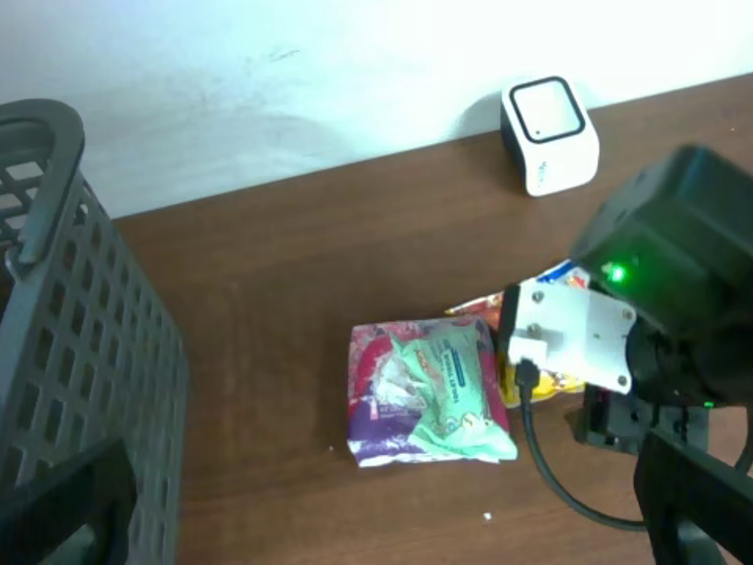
- the food packet at column 427, row 415 depth along approach from the fingertips: 24.5 cm
- side offset from the jaws to the food packet at column 427, row 415: right by 3.1 cm
